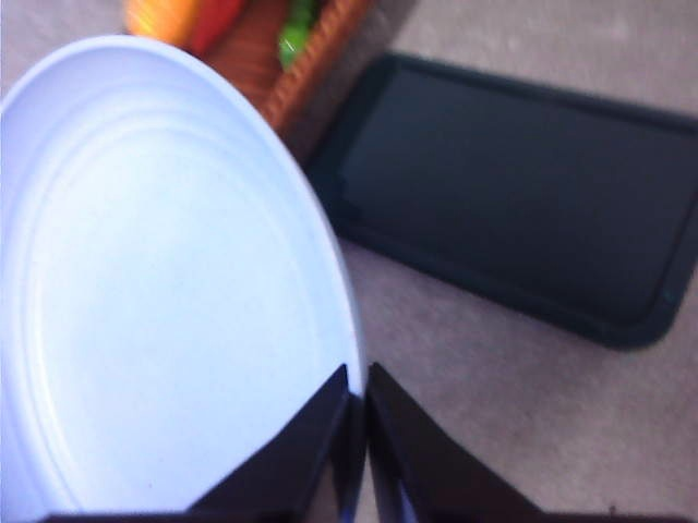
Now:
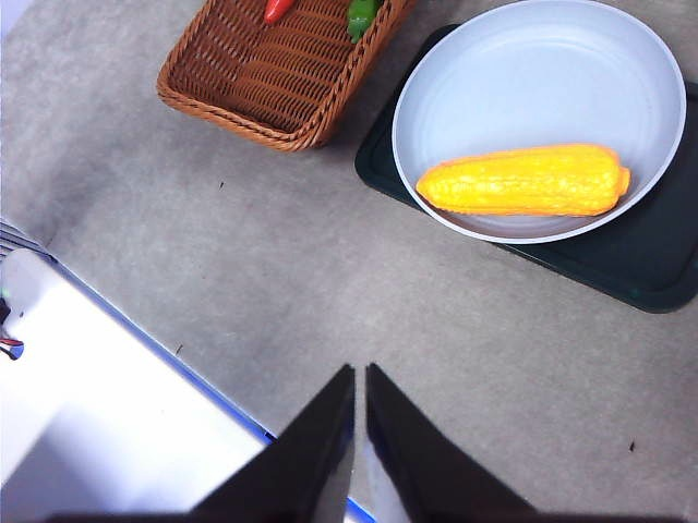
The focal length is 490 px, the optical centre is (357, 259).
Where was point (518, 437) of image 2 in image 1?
hidden
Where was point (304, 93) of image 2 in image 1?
hidden
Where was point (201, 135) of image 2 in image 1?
hidden
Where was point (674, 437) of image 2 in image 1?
[660, 495]
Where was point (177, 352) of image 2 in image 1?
hidden
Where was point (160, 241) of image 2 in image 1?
hidden
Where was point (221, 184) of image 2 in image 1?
hidden
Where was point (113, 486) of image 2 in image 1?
out of view
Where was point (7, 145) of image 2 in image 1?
out of view
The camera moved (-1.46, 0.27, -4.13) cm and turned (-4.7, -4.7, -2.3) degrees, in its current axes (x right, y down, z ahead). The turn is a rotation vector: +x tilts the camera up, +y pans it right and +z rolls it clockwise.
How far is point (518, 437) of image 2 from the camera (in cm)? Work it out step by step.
Match in image 1: hidden, so can't triangulate
Depth by eye ≈ 31.6 cm
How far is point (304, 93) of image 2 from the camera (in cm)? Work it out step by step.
Match in image 1: hidden, so can't triangulate
Depth by eye ≈ 44.9 cm
